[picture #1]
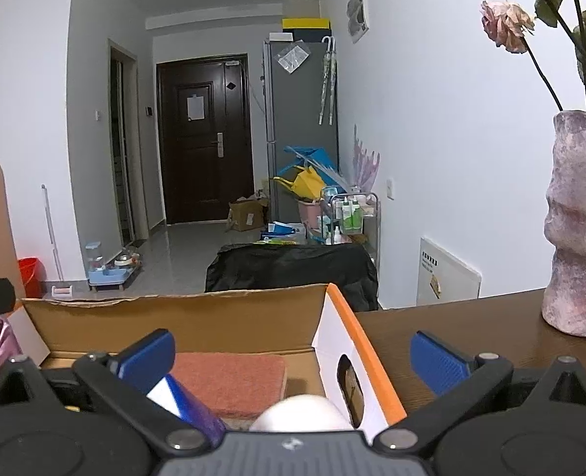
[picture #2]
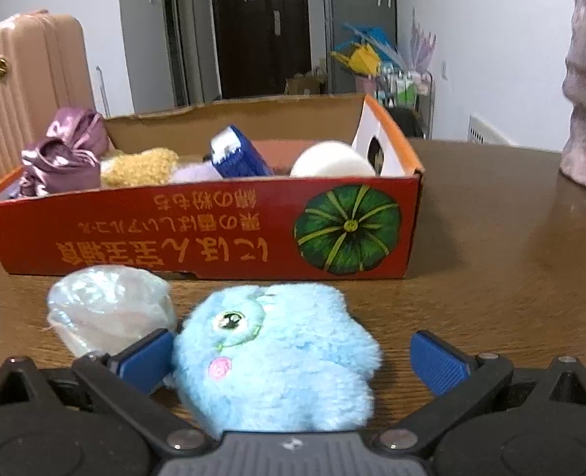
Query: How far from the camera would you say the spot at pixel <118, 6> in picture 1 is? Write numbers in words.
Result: two hundred seventy-six centimetres
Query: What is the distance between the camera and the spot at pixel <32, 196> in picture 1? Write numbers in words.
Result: two hundred twenty centimetres
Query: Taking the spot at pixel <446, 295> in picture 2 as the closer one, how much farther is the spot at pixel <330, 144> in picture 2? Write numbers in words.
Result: five centimetres
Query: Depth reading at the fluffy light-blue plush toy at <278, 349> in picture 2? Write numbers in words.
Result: eleven centimetres
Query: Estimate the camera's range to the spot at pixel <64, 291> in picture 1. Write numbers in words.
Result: two hundred thirty-six centimetres
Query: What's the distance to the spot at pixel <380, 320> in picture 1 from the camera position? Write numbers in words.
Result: thirty-nine centimetres
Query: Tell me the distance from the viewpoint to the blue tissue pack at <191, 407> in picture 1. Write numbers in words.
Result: seventeen centimetres
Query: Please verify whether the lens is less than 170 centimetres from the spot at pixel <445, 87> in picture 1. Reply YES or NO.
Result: YES
